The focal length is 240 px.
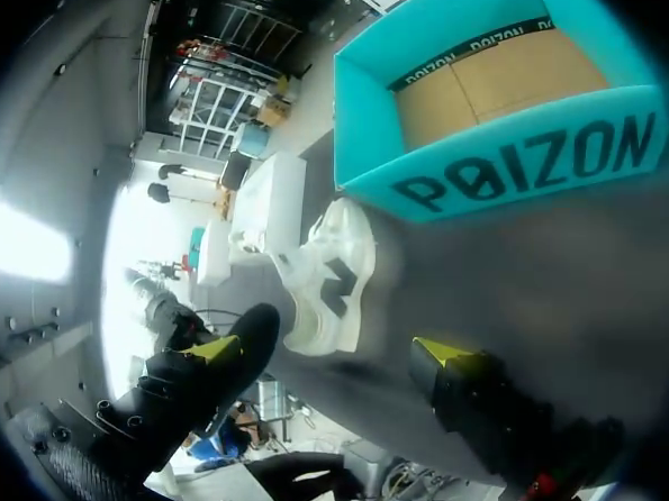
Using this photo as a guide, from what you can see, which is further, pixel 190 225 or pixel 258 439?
pixel 190 225

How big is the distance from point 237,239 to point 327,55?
3050 millimetres

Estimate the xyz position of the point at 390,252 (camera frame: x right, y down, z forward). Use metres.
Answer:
(0.091, 0.003, 0.379)

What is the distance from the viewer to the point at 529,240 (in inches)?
8.20

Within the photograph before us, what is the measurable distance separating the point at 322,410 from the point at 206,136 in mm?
5306

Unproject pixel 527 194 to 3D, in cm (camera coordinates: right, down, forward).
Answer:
(22.1, -6.5, 19.9)

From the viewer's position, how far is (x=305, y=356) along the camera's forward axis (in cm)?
53.0

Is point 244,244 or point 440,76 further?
point 244,244

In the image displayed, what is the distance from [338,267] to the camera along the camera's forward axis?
386mm

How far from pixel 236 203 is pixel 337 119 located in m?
0.667

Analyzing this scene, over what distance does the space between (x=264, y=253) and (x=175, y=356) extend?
500mm

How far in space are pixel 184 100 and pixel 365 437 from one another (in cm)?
492.0

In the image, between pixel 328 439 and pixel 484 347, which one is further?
pixel 328 439

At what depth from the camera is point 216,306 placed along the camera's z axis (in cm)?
142.7

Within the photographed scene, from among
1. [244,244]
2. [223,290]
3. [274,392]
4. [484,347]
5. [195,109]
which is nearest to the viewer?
[484,347]

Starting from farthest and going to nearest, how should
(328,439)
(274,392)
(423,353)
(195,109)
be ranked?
(195,109) > (274,392) > (328,439) > (423,353)

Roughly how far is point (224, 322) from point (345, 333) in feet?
3.500

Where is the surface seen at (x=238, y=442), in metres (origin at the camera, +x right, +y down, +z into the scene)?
(-1.066, 2.162, 1.864)

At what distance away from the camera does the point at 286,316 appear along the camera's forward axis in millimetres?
627

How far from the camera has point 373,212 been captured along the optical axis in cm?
42.0

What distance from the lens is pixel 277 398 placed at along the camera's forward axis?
1.865 meters

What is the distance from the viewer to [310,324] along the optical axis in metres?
0.384

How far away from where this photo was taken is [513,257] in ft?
0.732
